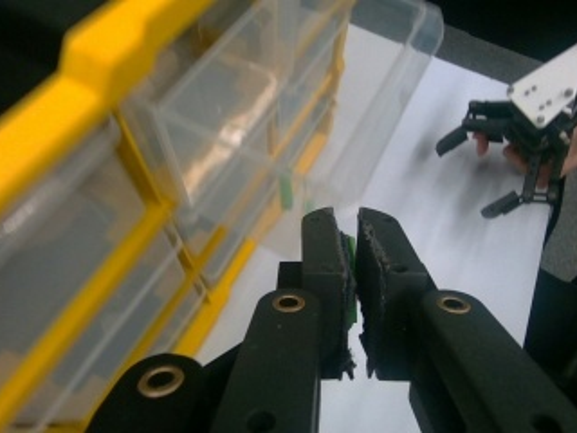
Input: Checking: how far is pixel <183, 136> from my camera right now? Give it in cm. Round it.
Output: ~14cm
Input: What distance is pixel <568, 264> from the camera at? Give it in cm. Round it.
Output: ~121cm
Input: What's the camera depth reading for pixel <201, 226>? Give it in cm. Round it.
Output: ~27cm
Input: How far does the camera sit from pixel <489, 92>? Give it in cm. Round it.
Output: ~57cm
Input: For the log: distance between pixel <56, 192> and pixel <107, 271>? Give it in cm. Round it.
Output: ~8cm
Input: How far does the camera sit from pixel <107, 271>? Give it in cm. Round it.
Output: ~20cm
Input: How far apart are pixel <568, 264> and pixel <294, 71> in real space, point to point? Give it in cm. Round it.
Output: ~134cm
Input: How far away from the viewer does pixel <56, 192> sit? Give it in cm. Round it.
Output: ~13cm
